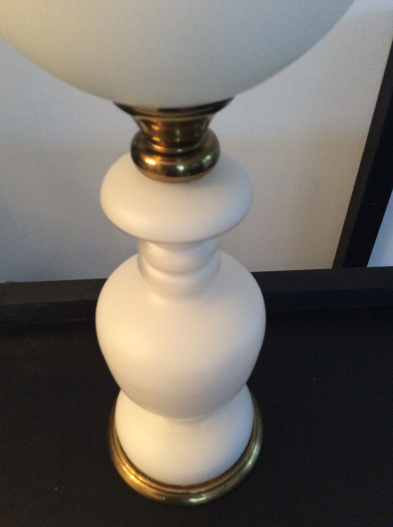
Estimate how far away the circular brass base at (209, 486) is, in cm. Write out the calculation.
Edges: (109, 447), (261, 447)
Actual size ~ 17.6 cm
Size in the image = 261 - 109 = 152 px
Focal length ~ 490 px
Depth = focal length * actual size / size in the image = 490 * 17.6 / 152 = 56.7 cm
